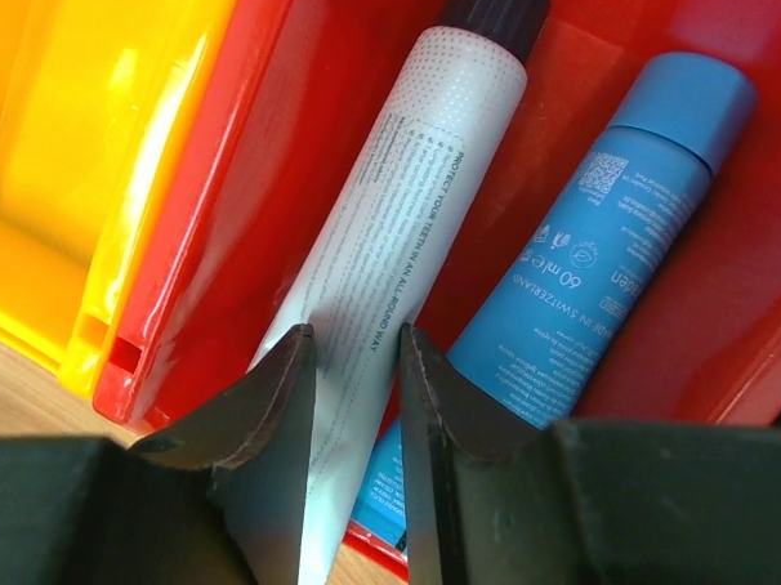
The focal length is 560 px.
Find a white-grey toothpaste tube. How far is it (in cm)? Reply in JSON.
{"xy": [366, 276], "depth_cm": 13.7}
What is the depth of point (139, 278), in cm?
11.7
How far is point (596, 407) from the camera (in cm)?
13.4
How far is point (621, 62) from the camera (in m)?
0.152
